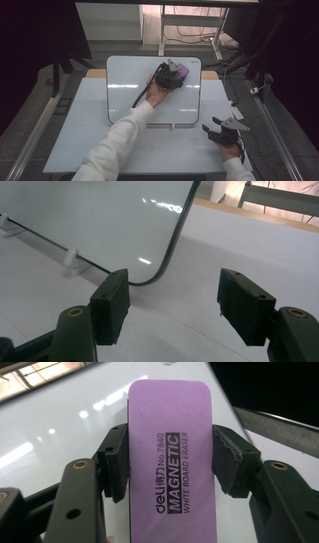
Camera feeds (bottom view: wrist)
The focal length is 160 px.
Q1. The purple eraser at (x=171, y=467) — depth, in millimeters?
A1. 104

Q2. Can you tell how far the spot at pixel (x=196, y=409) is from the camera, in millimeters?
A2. 105

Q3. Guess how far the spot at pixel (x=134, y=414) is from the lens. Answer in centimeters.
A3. 10.1

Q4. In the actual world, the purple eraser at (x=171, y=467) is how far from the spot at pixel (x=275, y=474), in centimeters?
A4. 5.5

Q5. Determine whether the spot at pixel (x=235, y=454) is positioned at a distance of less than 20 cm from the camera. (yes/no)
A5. yes

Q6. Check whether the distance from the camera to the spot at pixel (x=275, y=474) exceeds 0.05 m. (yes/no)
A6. yes

